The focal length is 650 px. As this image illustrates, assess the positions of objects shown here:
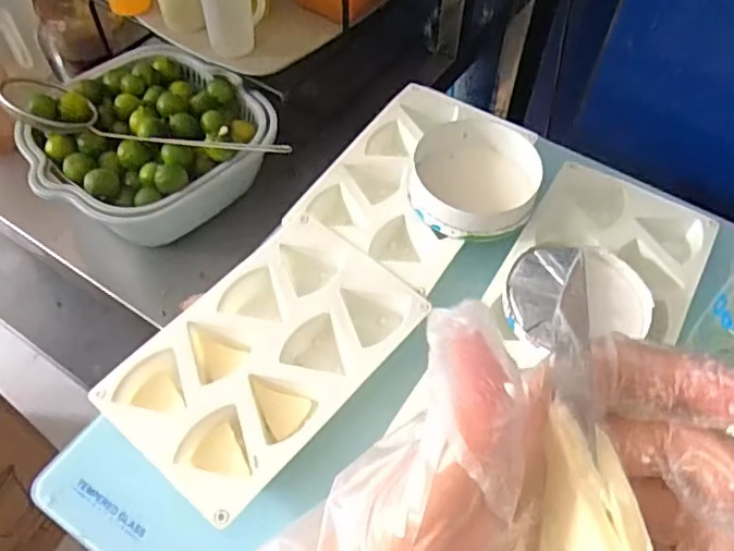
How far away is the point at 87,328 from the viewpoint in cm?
130.9

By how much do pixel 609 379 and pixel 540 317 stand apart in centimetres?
33.2

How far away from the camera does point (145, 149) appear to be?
0.603m

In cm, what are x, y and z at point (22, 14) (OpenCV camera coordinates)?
(-39.0, -29.5, 73.4)

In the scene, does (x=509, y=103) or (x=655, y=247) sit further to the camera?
(x=509, y=103)

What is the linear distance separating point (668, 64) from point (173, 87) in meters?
0.582

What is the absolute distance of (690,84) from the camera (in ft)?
2.550

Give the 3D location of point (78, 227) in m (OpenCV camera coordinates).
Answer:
(-0.316, -0.053, 0.712)

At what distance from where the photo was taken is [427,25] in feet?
2.623

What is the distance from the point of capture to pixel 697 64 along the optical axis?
2.514 ft

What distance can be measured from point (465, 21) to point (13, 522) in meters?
0.993

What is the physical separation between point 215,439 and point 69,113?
13.83 inches

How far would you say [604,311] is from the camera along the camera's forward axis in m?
0.512

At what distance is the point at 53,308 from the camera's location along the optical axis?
1.268m

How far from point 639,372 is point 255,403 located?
0.350 metres

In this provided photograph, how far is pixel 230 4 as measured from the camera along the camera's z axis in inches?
24.29

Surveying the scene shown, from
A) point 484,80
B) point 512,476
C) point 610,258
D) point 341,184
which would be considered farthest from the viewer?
point 484,80

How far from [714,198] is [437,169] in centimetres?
39.5

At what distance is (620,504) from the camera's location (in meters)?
0.160

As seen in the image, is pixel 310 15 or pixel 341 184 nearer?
pixel 341 184

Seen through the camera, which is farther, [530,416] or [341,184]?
[341,184]

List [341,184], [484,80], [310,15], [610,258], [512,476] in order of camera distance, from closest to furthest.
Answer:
[512,476], [610,258], [341,184], [310,15], [484,80]

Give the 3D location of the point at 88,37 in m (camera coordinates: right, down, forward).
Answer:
(-0.341, -0.292, 0.795)
